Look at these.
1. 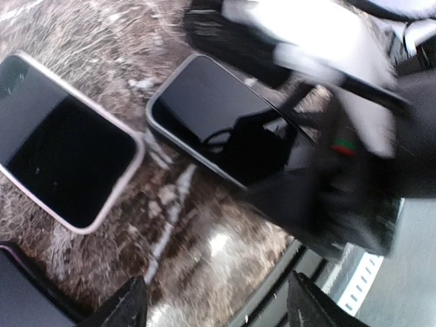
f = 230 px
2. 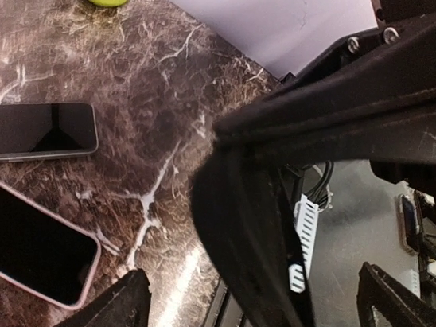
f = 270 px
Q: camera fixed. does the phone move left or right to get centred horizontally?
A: Right
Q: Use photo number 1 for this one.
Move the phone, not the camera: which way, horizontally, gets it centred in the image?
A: Right
